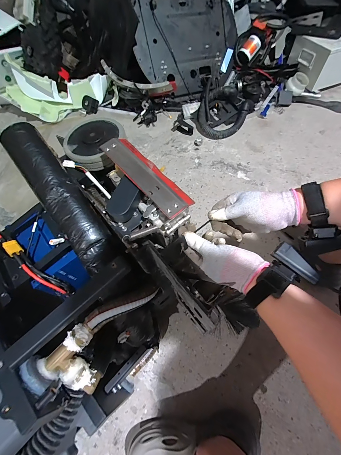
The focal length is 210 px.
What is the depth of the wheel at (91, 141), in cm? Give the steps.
Edge pixels: (64, 138), (125, 138)
True size ≈ 14.6 cm
Apparent size = 125 - 64 = 61 px
Depth = focal length × true size / apparent size = 210 × 14.6 / 61 = 50.3 cm
